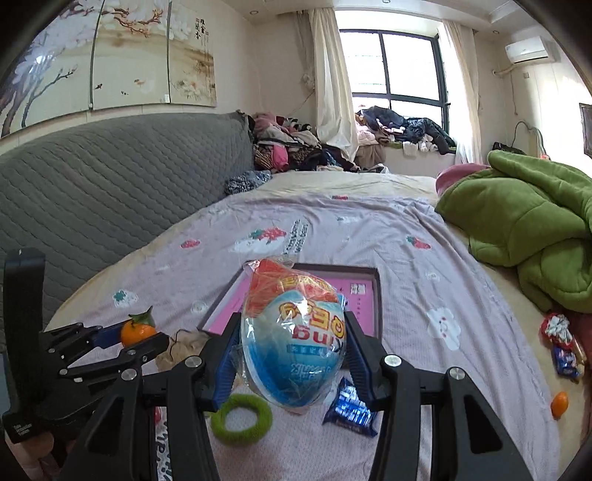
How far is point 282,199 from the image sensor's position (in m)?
0.966

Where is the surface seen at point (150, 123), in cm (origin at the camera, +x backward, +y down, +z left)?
(-80.0, -66.7, 70.6)

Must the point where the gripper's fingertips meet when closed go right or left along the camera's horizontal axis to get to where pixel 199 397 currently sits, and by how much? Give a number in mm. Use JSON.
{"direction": "left", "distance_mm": 31}

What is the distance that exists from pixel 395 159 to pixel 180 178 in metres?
2.414

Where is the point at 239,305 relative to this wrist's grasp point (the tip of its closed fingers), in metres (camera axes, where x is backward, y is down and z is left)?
(-0.311, 0.056, 0.110)

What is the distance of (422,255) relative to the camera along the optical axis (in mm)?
514

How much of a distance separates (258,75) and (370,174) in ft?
6.693

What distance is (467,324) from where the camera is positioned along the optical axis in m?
0.307

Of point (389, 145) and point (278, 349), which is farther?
point (389, 145)

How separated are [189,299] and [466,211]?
82.9cm

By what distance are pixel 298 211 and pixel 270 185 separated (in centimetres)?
62.2

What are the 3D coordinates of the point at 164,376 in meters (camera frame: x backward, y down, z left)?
(-0.065, 0.043, 0.047)

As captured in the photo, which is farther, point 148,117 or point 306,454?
point 148,117

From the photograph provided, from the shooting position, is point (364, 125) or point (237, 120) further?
point (364, 125)

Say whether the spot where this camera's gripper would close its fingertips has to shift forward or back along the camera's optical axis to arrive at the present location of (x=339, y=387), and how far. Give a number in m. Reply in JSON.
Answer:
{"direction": "forward", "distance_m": 0.128}

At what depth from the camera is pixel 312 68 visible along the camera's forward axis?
6.383 ft

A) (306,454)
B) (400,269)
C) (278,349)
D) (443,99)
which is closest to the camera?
(278,349)

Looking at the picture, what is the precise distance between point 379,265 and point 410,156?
2.517 meters

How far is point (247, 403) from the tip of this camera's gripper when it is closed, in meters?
0.193

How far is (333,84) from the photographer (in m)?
1.940

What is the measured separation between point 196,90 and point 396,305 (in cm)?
184.6

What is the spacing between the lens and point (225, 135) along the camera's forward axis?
4.552ft

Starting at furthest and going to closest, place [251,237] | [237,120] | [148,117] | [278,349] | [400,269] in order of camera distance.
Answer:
[237,120] → [148,117] → [251,237] → [400,269] → [278,349]

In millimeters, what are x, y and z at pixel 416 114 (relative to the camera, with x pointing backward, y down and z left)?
(-2451, -2094, -1773)

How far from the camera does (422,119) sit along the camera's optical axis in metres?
2.191

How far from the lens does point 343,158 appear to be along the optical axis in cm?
213.7

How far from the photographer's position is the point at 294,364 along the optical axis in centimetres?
7.8
